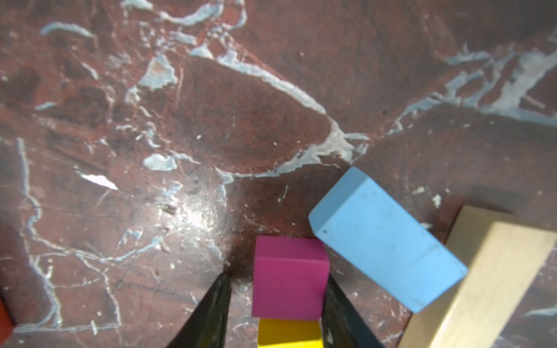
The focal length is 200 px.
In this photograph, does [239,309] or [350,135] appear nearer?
[350,135]

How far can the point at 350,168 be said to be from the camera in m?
0.083

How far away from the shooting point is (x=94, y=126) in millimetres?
77

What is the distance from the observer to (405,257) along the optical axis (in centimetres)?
7.7

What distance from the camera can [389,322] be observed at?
0.106 m

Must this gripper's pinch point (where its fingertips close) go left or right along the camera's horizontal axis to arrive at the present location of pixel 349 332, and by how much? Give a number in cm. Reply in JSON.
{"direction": "right", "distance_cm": 2.3}

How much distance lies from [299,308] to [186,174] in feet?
0.240

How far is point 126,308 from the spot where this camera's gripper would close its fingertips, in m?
0.078

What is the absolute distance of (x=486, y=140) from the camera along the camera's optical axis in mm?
81

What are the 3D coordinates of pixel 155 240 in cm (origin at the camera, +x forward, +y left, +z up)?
(9.1, 5.5, -3.0)

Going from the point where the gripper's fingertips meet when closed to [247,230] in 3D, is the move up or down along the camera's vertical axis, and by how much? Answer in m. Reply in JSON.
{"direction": "up", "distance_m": 0.025}

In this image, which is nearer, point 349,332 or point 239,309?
point 349,332

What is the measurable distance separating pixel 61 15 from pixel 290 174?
97 mm

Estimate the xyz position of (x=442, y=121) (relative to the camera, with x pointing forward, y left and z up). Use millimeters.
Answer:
(79, -68, 18)

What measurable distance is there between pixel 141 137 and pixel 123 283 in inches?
2.76

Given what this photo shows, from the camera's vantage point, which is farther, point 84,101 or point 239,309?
point 239,309

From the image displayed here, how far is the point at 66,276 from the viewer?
0.311ft

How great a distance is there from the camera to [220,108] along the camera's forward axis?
0.249 feet

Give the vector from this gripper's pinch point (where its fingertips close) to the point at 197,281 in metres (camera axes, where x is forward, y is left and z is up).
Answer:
(0.002, 0.039, 0.000)

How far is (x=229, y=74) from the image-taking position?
0.239 feet

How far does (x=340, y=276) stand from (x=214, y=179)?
0.076 metres

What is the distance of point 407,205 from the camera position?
0.290 feet

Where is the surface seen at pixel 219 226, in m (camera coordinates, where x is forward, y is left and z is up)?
(0.089, 0.025, -0.023)

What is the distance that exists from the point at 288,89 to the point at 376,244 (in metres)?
0.065

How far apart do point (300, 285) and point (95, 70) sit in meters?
0.111
